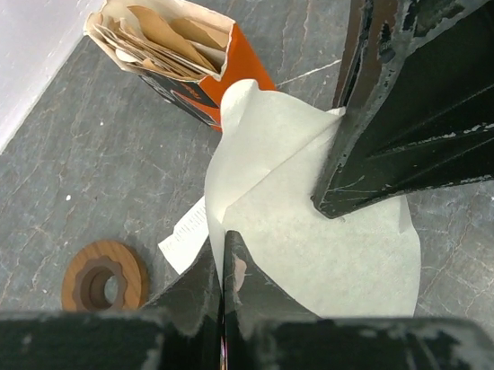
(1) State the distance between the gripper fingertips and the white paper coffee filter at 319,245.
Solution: Distance is 3.6 centimetres.
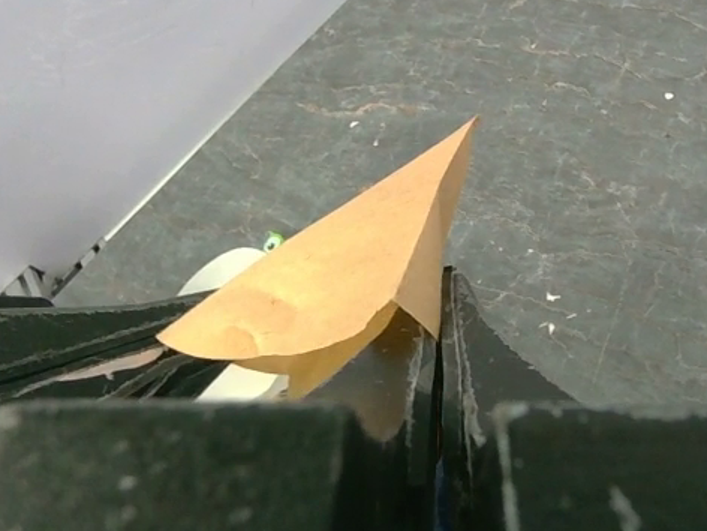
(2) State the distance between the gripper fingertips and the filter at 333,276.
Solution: Distance is 2.7 centimetres.
